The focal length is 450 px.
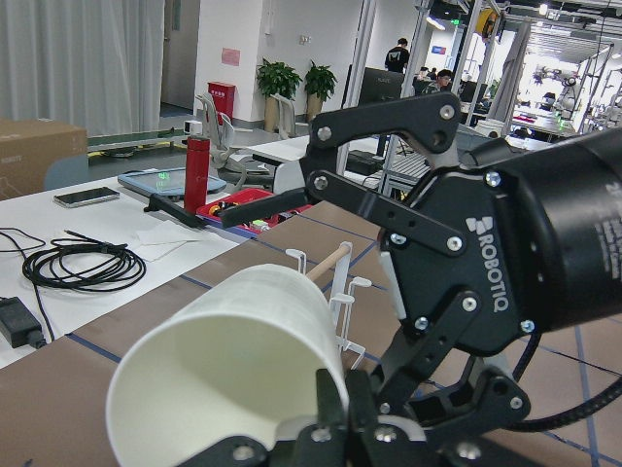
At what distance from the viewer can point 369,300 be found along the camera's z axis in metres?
0.90

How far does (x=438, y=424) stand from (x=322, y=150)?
0.414 feet

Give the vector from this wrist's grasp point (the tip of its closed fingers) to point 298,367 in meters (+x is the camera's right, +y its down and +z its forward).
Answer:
(-0.019, 0.000, 0.038)

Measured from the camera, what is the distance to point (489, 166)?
0.597ft

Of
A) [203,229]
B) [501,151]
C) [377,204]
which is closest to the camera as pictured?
[377,204]

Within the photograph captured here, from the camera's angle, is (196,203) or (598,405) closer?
(598,405)

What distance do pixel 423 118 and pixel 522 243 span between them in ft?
0.20

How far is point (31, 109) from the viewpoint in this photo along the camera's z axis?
3.50 m

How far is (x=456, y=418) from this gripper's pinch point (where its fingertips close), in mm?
62

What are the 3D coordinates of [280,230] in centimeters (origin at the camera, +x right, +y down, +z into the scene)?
(-8.4, -1.3, 114.2)

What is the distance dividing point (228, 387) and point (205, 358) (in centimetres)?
1.6

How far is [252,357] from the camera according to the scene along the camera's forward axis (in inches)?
7.86

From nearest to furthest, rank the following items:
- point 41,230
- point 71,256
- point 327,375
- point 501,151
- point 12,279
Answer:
point 327,375 < point 501,151 < point 12,279 < point 71,256 < point 41,230

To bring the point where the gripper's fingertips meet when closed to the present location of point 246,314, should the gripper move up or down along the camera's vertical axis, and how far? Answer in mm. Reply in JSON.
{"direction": "up", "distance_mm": 33}

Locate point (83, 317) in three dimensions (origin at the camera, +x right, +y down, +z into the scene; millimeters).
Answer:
(-417, 149, 815)

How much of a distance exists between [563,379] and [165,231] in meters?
0.96

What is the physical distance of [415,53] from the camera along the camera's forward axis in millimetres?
1928

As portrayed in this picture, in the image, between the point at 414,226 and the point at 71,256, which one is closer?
the point at 414,226

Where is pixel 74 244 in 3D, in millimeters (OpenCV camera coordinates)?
(-537, 21, 1012)

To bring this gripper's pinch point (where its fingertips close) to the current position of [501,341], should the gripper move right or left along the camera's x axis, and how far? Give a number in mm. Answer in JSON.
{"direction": "right", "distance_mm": 66}

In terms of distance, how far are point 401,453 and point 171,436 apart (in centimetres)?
9.1

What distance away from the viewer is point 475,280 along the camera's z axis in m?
0.18

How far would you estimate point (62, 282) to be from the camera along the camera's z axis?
2.911ft

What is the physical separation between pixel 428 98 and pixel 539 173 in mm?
51

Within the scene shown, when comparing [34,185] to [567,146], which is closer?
[567,146]

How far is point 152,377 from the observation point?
161mm

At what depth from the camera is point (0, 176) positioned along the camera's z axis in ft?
8.49
